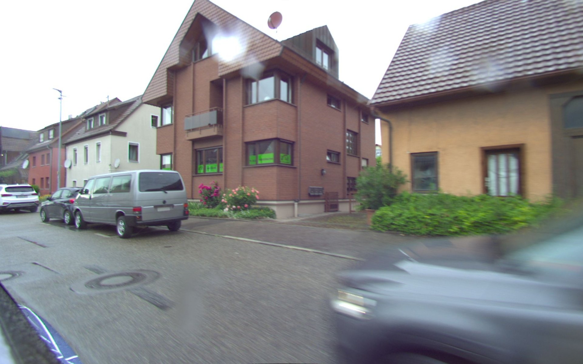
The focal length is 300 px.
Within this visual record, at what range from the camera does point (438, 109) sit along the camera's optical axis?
913cm

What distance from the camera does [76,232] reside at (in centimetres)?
1058

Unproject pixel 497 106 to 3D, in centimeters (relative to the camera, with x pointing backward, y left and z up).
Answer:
(-820, -569, 197)

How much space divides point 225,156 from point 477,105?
12795mm

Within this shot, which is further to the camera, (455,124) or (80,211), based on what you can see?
(80,211)

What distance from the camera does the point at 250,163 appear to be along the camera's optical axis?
14.1m

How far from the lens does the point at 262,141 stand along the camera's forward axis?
13.4 metres

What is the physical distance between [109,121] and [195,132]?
1302 centimetres

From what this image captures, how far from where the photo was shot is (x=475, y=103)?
8520 mm

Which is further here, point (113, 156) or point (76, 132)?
point (76, 132)

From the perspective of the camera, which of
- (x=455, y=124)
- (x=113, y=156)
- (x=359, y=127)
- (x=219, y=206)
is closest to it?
(x=455, y=124)

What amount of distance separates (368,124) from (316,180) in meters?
7.99

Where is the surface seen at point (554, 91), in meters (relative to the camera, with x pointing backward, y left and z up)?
(-7.54, -6.66, 2.17)

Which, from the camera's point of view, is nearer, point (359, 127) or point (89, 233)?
point (89, 233)

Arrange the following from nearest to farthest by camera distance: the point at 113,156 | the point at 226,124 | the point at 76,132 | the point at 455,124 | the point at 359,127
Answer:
the point at 455,124
the point at 226,124
the point at 359,127
the point at 113,156
the point at 76,132

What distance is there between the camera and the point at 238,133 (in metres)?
14.3

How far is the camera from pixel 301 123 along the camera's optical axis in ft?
47.2

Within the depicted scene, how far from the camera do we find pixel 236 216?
11.9 meters

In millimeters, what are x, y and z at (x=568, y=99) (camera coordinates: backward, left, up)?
(-7352, -6843, 1930)

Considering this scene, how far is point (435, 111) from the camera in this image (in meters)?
9.15

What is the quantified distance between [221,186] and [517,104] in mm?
11765

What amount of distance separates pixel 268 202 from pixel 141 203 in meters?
5.69

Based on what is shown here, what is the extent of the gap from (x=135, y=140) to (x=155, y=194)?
17.4 m
